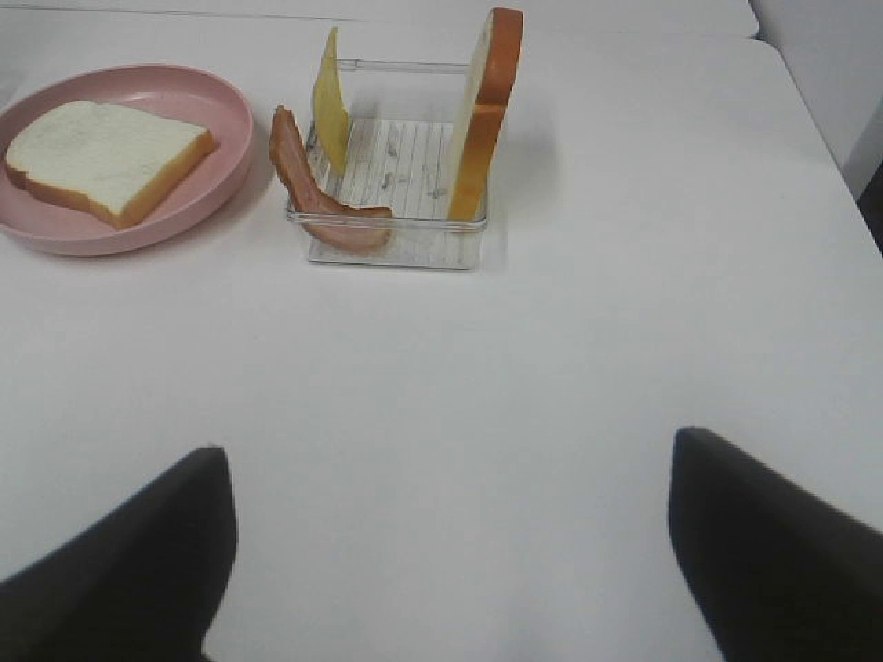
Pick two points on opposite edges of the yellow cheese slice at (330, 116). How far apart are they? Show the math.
Real span ~ 8.5 cm
Edges: (322, 58), (339, 174)
Span in the image = sqrt((339 - 322)**2 + (174 - 58)**2) = 117 px
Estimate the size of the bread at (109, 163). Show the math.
Real span ~ 12.9 cm
Edges: (14, 139), (178, 182)
Span in the image = sqrt((178 - 14)**2 + (182 - 139)**2) = 170 px
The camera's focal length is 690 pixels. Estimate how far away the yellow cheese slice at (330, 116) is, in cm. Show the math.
Distance = focal length * real span / span in the image = 690 * 8.5 / 117 = 50.1 cm
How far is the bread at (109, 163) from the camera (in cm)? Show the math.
Distance = focal length * real span / span in the image = 690 * 12.9 / 170 = 52.4 cm
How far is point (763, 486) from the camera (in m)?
0.09
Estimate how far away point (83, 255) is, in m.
0.48
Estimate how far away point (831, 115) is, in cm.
57.1
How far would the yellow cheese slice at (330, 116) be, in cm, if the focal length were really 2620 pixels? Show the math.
Distance = focal length * real span / span in the image = 2620 * 8.5 / 117 = 190.3 cm
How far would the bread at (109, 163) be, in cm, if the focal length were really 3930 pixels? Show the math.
Distance = focal length * real span / span in the image = 3930 * 12.9 / 170 = 298.2 cm
